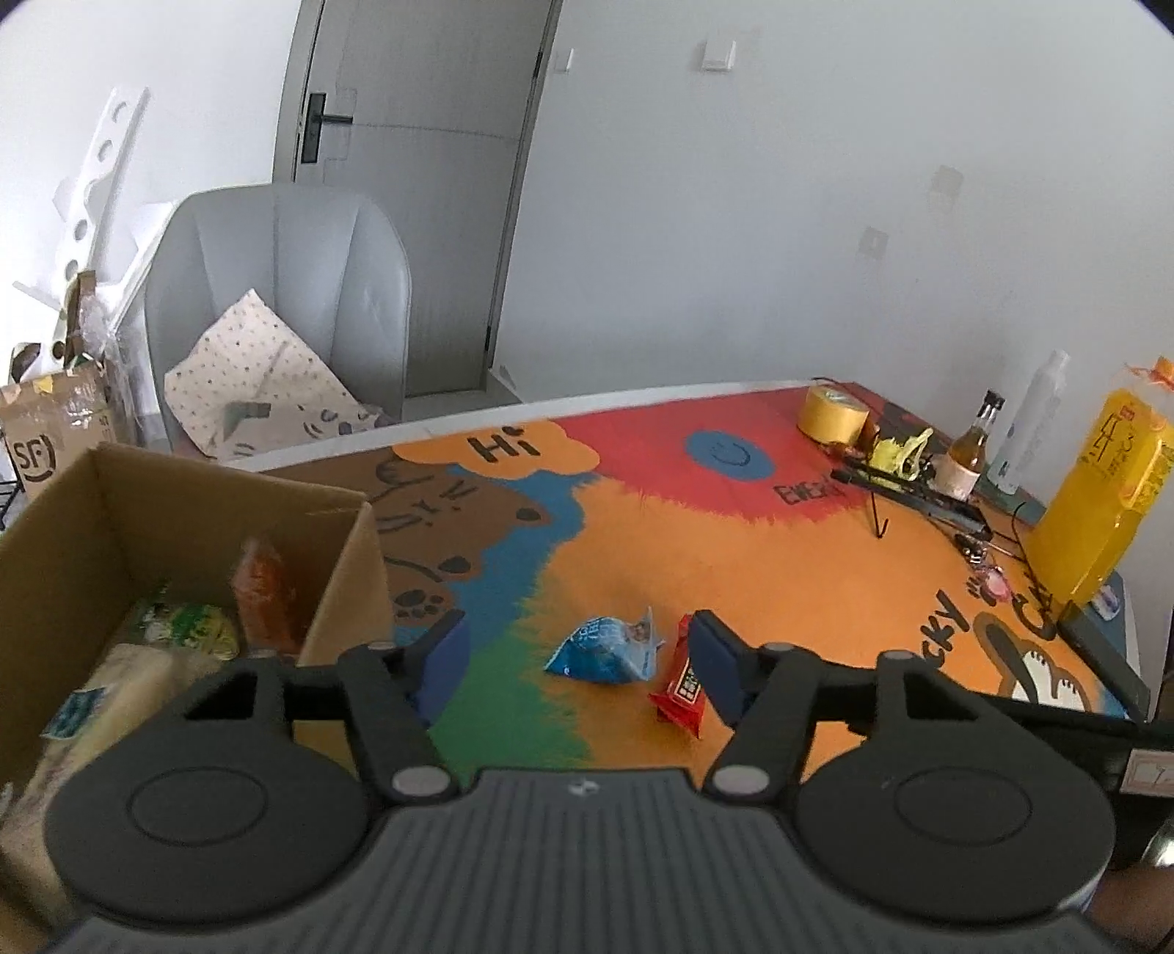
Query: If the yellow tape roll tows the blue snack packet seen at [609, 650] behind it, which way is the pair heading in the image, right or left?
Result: right
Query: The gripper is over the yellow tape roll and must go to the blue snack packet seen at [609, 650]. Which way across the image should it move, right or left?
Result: left
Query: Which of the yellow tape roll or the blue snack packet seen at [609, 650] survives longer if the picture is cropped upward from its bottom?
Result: the yellow tape roll
